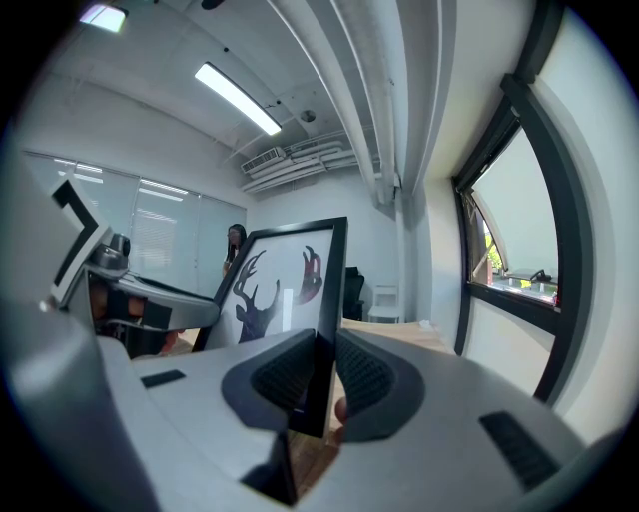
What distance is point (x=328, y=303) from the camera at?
0.117 metres
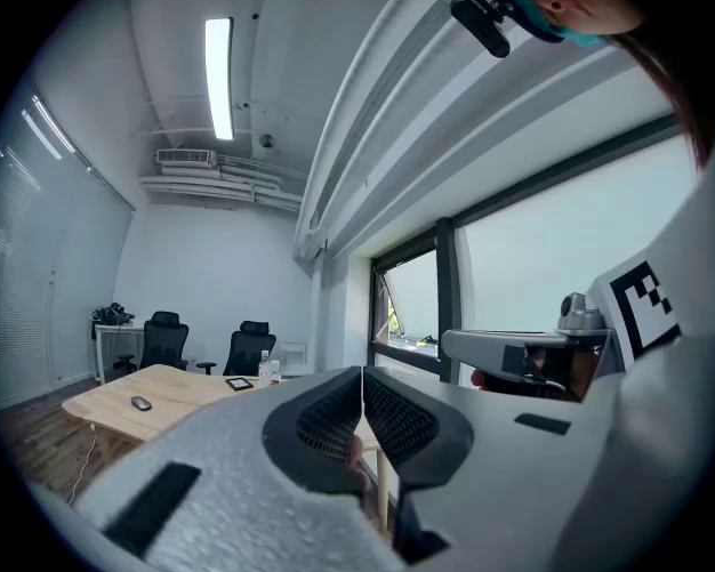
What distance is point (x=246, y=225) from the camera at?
2.344 metres
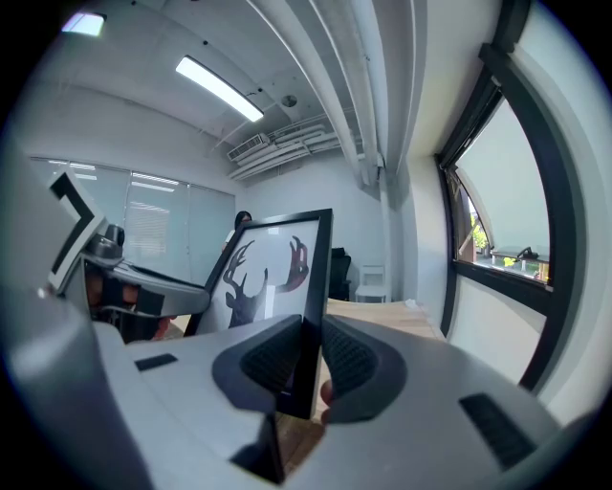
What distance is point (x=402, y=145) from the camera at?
1.056 metres
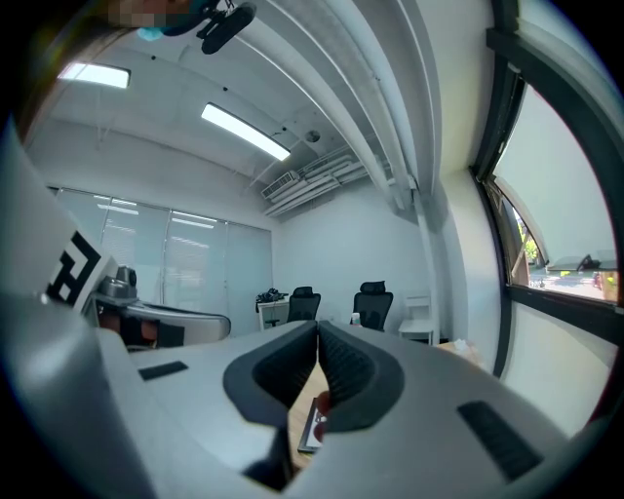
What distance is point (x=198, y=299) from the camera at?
2.030 metres
